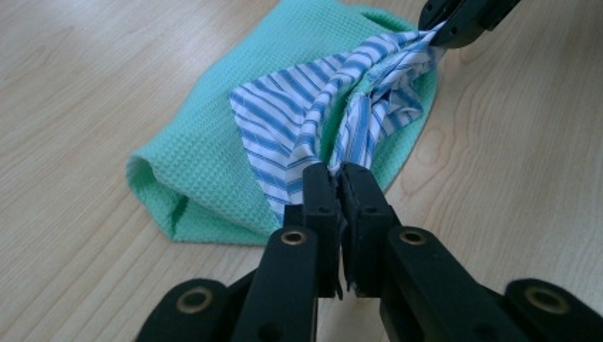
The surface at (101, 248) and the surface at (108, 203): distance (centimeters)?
2.5 cm.

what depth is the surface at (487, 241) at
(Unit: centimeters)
13.9 cm.

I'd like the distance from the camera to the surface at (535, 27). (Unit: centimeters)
19.6 cm.

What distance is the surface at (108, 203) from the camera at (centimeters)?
16.4 cm.

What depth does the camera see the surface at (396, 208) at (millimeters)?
149 mm.

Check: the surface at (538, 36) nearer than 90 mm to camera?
No.

